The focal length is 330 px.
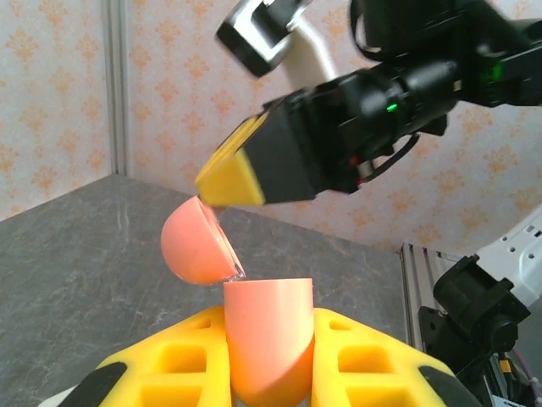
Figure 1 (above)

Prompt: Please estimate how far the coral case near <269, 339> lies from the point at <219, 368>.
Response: 1.2cm

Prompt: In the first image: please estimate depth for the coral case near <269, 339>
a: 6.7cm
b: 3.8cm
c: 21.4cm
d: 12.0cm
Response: a

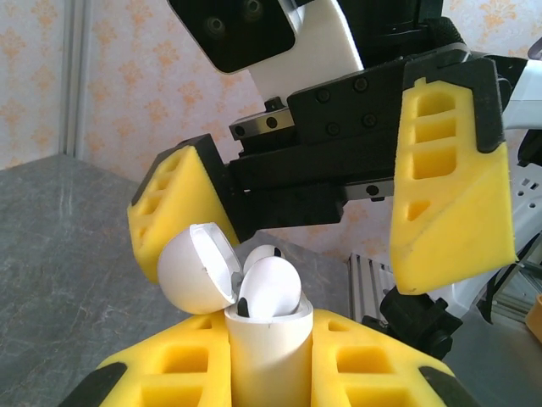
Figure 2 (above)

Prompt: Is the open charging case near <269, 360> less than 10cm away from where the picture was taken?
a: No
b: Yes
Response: b

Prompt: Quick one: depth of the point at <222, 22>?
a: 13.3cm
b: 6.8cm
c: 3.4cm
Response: a

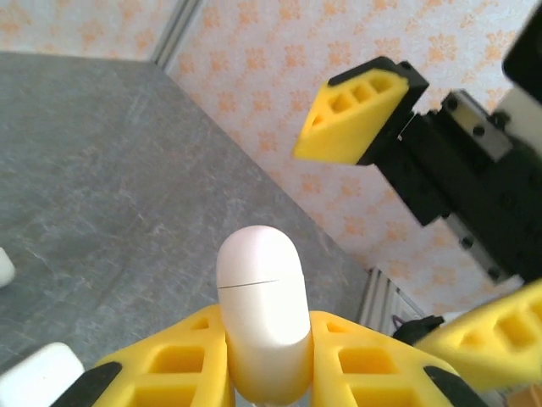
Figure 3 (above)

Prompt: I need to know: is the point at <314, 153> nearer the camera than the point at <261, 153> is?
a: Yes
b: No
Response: a

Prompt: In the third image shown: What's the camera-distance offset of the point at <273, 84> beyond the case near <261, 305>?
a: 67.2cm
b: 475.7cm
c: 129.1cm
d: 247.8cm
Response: a

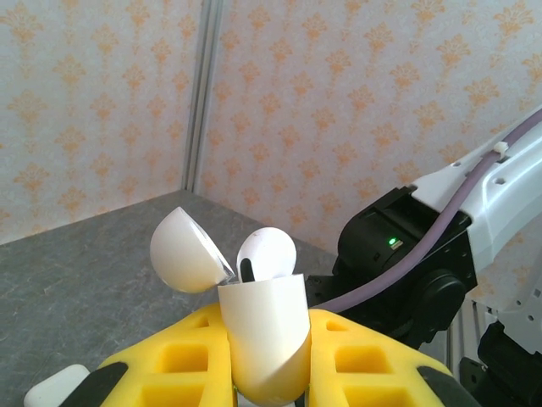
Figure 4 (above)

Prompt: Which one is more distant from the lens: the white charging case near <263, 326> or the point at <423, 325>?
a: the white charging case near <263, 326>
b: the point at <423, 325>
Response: b

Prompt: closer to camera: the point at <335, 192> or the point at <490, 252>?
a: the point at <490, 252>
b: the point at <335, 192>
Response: a

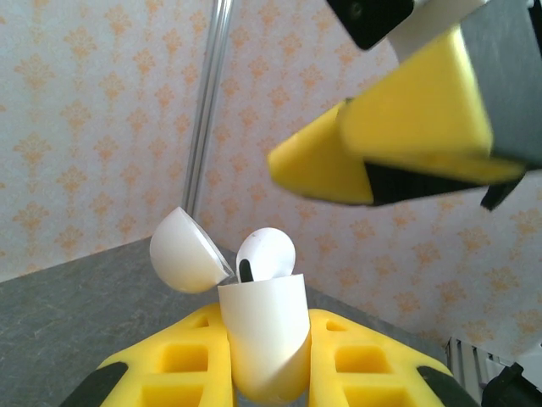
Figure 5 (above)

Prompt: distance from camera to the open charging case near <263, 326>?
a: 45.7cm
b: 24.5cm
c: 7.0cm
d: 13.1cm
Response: c

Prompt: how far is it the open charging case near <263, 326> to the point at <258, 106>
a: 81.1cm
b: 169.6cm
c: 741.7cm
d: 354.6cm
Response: a

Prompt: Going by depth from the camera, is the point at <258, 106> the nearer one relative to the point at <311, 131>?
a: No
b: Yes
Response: a

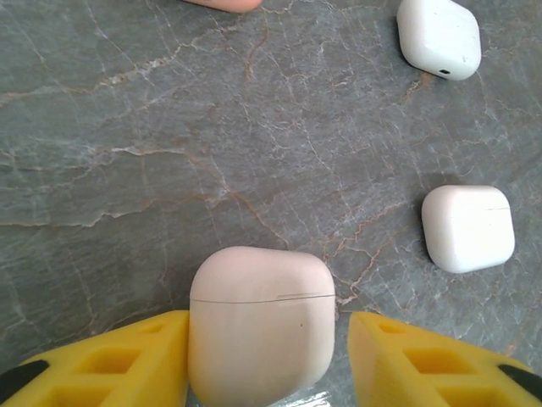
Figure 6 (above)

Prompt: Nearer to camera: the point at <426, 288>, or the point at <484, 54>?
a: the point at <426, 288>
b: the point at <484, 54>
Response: a

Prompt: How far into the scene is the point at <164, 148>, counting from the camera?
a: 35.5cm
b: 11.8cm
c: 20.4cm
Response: b

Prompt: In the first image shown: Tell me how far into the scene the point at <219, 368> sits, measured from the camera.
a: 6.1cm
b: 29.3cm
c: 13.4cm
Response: a

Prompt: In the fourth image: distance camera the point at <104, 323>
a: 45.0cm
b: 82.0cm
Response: a

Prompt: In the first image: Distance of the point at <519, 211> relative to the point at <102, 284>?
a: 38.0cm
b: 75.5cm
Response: b

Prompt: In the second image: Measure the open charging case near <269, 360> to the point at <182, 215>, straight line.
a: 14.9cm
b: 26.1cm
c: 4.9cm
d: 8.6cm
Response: d

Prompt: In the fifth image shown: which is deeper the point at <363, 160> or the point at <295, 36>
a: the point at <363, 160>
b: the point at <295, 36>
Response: b

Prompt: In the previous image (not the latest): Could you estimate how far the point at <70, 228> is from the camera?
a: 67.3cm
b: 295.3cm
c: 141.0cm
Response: a

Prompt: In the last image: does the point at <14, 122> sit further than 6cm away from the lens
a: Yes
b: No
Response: a

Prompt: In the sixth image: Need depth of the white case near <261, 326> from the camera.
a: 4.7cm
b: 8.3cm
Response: b

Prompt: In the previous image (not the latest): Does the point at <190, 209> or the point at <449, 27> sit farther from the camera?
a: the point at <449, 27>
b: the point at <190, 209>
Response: b

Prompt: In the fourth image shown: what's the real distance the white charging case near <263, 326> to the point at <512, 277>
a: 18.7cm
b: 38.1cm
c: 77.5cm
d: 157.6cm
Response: c

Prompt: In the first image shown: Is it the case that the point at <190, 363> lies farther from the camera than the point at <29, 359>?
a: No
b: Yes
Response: a

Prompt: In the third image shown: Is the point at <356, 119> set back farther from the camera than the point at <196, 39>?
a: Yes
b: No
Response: b

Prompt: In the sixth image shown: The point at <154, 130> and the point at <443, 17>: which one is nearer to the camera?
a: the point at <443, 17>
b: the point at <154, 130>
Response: b

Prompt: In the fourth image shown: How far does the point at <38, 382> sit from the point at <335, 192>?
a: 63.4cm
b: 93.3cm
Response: a

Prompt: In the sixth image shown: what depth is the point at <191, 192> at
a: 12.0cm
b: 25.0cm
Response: a

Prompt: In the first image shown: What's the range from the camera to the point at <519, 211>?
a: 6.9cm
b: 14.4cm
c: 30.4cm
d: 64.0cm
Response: d

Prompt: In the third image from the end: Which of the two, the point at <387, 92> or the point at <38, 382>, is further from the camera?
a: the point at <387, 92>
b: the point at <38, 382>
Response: a

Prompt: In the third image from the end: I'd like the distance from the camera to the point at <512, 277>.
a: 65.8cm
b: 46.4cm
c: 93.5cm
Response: a

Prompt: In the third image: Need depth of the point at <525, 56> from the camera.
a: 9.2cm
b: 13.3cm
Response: b

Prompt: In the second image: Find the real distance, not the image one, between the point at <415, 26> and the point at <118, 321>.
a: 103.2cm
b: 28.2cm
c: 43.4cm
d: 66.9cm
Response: c

